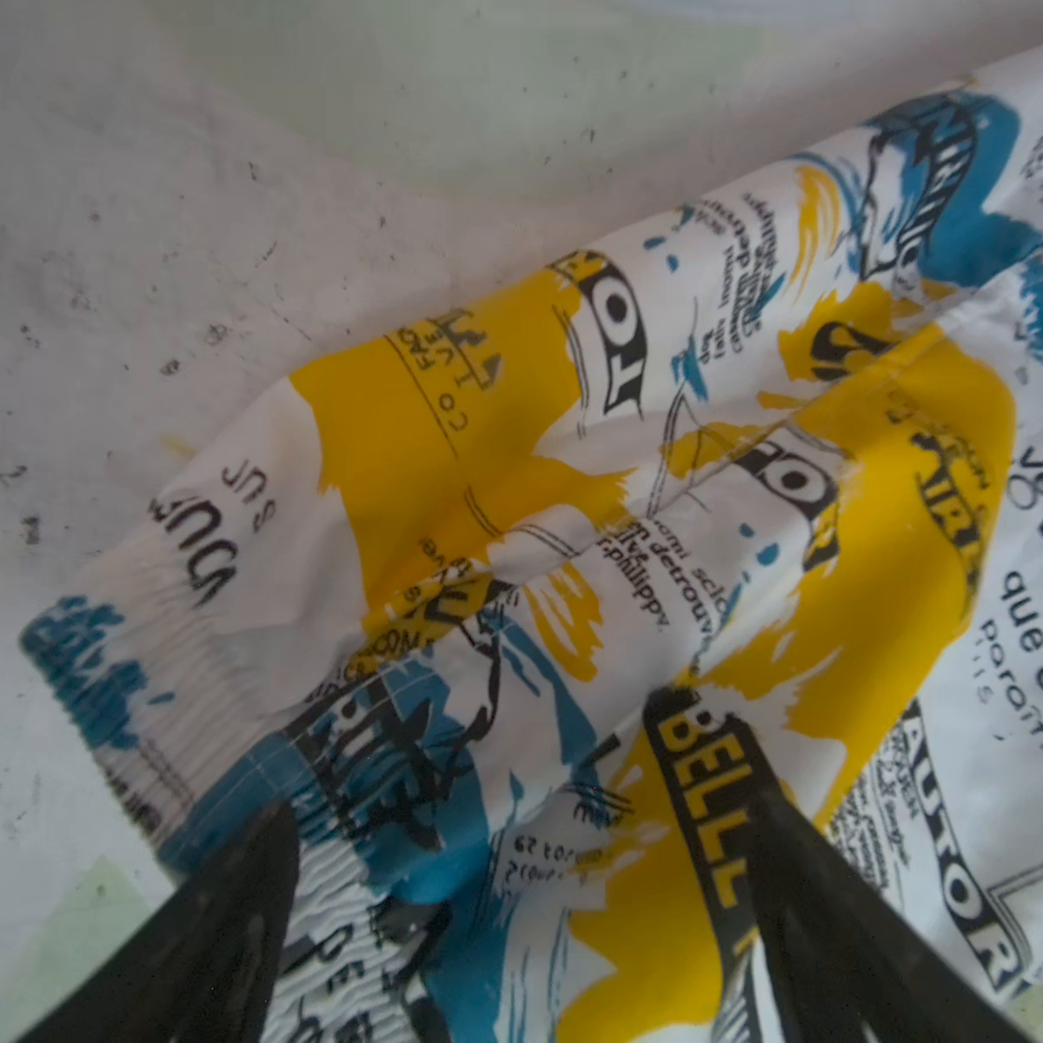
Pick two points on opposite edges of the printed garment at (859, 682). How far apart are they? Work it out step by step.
Physical size ≈ 19.8 cm
Endpoints: (656, 218), (999, 1000)
Size in the image = √((999 - 656)² + (1000 - 218)²) = 854 px
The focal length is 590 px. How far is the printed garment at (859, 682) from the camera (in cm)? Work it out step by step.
Distance = focal length · physical size / size in the image = 590 · 19.8 / 854 = 13.7 cm
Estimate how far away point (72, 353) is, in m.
0.12
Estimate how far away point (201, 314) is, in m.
0.13
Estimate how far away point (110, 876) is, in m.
0.13
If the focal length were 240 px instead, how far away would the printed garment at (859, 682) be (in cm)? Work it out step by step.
Distance = focal length · physical size / size in the image = 240 · 19.8 / 854 = 5.6 cm
